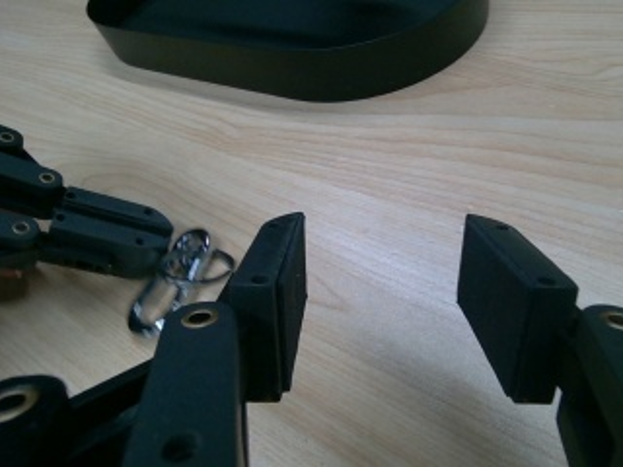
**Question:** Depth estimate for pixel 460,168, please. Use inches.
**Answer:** 6.8in

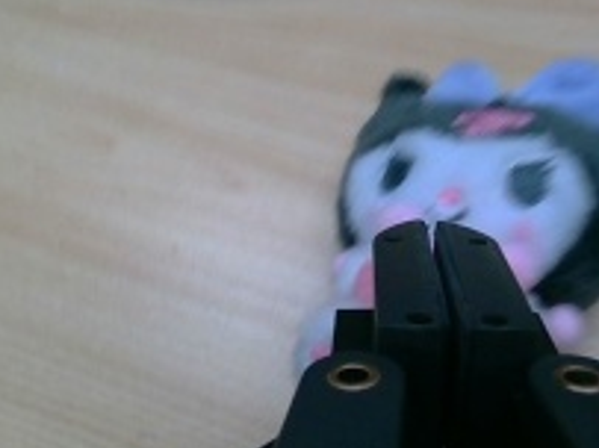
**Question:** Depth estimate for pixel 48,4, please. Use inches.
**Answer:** 10.9in

